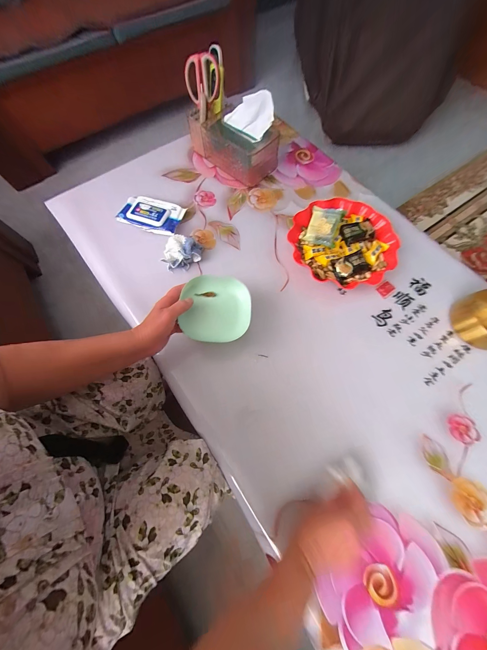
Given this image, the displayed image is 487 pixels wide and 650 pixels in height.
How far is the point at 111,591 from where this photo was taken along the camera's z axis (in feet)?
0.988

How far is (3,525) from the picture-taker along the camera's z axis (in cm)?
18.7

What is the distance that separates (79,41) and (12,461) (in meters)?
1.636

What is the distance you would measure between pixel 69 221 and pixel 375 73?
1.457 m

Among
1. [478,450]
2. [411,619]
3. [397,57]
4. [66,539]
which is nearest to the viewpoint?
[66,539]

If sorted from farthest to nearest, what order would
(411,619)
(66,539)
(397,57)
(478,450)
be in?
(397,57), (478,450), (411,619), (66,539)

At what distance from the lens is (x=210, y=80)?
587mm

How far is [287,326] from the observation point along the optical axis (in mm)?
524

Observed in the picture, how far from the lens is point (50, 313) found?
3.324ft

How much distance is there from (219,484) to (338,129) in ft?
5.312

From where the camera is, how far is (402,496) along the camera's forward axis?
393 mm

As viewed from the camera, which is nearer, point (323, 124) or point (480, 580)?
point (480, 580)

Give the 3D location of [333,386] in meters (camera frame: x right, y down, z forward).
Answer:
(0.192, 0.133, 0.501)

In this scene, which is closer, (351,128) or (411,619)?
(411,619)

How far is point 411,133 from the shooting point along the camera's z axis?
122.9 cm

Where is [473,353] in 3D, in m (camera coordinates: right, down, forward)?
(0.461, 0.056, 0.468)

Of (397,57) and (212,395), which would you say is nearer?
(212,395)

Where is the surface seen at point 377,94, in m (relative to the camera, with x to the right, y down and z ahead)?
(0.635, -1.093, 1.108)

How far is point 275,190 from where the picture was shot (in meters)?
0.617

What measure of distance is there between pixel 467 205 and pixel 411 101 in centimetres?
57.8

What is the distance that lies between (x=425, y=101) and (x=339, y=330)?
1477 millimetres

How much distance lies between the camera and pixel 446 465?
1.327 feet

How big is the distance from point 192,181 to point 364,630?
3.034ft
